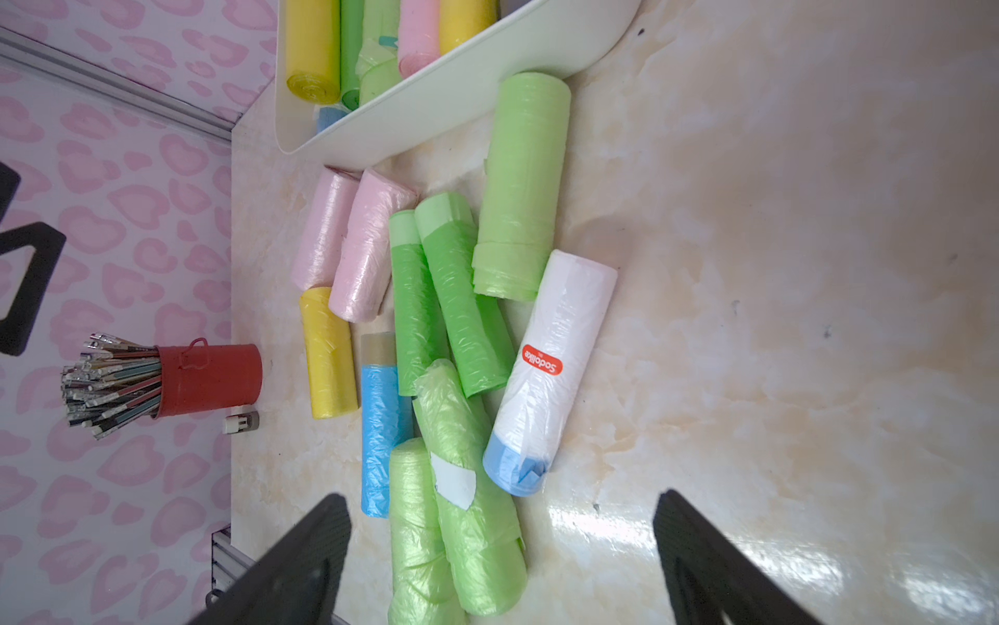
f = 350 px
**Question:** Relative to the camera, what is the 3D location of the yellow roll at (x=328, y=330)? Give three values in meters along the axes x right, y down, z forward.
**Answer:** (-0.176, 0.017, 0.369)

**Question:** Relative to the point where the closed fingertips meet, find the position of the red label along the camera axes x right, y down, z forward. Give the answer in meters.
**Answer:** (0.025, -0.026, 0.118)

